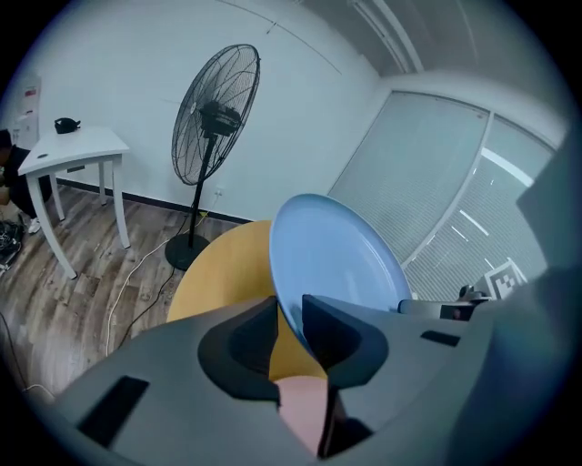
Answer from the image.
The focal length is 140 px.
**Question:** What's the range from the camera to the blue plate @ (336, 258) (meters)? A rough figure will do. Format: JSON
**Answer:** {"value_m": 0.16}

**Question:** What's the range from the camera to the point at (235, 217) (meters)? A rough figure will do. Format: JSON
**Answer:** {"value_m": 1.58}

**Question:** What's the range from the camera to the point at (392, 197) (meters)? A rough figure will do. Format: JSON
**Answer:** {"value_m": 0.98}

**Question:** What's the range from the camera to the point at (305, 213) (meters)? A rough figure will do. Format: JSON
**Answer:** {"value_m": 0.16}

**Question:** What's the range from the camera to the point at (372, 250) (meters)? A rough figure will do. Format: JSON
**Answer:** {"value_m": 0.21}

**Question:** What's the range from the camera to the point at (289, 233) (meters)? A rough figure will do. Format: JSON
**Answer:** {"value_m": 0.14}

